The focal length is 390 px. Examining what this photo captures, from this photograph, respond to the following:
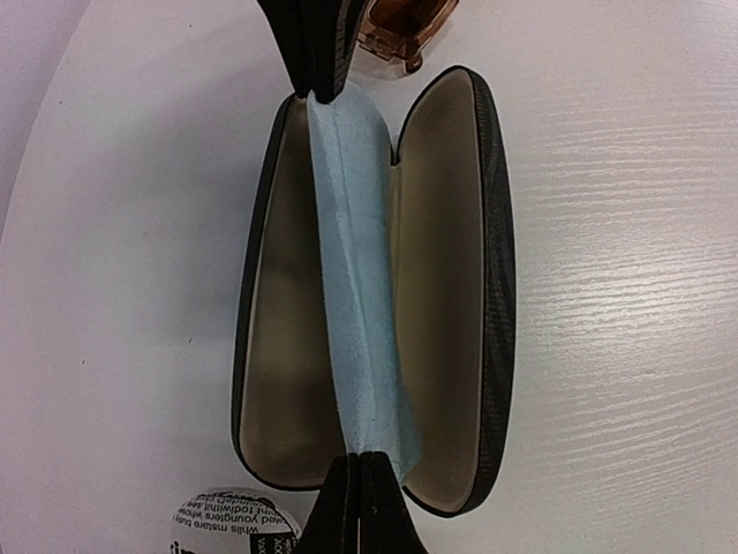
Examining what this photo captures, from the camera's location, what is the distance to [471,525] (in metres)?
0.134

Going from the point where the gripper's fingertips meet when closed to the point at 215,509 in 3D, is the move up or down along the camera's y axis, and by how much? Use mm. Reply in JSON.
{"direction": "down", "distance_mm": 46}

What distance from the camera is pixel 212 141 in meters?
0.220

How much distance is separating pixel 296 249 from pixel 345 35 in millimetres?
74

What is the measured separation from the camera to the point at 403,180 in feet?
0.537

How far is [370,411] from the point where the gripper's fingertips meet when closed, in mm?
17

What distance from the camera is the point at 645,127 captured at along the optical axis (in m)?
0.149

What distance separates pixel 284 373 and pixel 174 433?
0.107 meters

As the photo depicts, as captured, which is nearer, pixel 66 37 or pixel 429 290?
pixel 429 290

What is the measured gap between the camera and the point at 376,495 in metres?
0.073

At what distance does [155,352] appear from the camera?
19.6 centimetres

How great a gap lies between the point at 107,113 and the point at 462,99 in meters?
0.300

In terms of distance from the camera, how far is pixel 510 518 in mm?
130

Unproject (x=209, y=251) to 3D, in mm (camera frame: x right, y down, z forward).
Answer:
(-80, -10, 200)

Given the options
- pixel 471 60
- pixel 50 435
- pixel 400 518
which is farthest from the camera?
pixel 50 435

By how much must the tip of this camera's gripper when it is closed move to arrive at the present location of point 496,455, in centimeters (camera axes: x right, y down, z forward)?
(3.9, -0.1, 0.3)

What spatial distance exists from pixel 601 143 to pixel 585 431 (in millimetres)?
128

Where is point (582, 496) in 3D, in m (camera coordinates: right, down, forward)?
(0.091, 0.092, 0.124)

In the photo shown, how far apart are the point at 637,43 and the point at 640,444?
0.209m

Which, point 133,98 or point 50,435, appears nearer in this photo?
point 50,435

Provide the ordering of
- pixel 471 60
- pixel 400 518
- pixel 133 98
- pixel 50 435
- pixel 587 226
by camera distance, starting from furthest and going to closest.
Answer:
1. pixel 133 98
2. pixel 50 435
3. pixel 471 60
4. pixel 587 226
5. pixel 400 518

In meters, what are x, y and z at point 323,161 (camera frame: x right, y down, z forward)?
(-0.011, -0.033, 0.116)

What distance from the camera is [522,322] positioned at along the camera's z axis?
14.9 centimetres

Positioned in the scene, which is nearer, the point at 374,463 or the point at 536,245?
the point at 374,463

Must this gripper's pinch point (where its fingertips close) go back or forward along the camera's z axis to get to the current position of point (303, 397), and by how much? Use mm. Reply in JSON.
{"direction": "forward", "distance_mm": 33}

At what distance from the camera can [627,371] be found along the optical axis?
0.429 feet

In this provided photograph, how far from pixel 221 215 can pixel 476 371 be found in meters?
0.158
